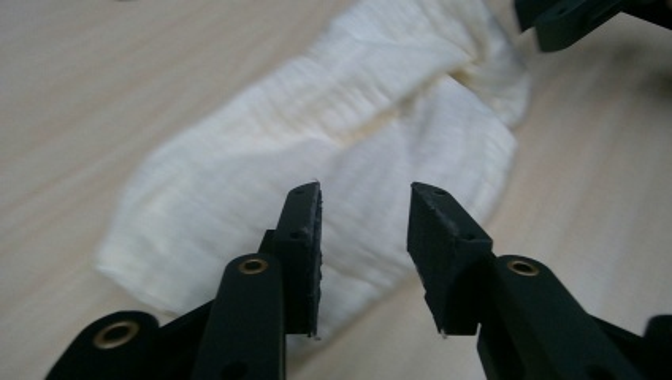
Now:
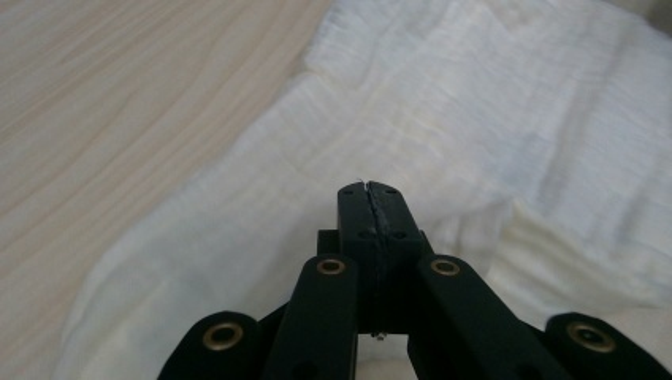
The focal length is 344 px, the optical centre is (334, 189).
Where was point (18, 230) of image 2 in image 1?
[104, 177]
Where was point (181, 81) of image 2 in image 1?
[224, 85]
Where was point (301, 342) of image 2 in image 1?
on the gripper
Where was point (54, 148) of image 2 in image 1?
[130, 125]
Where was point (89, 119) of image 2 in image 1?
[156, 107]
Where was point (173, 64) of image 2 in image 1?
[218, 73]
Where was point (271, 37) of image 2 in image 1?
[292, 58]
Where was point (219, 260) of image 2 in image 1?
[246, 203]
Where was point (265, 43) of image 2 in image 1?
[287, 62]
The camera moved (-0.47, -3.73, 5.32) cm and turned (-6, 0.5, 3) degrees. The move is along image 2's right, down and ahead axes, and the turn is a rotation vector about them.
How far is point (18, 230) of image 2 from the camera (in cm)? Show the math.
Match in image 1: (104, 177)
Lens distortion: small
Without the rotation = (104, 177) rotated by (6, -0.5, -3) degrees = (97, 153)
Parallax in x = 97 − 18 = 79 px
Pixels from centre = 97 − 334 = -237 px
Depth = (focal length × move right − pixels from centre × move ahead) / parallax = (344 × (-0.47) − (-237) × 5.32) / 79 = (-161.68 − (-1260.84)) / 79 = 1099.16 / 79 = 13.9 cm
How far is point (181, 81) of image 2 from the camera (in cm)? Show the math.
Match in image 1: (224, 85)
Lens distortion: small
Without the rotation = (224, 85) rotated by (6, -0.5, -3) degrees = (210, 50)
Parallax in y = 50 − 81 = -31 px
Pixels from centre = 50 − 189 = -139 px
Depth = (focal length × move down − pixels from centre × move ahead) / parallax = (344 × (-3.73) − (-139) × 5.32) / (-31) = (-1283.12 − (-739.48)) / (-31) = -543.64 / (-31) = 17.5 cm
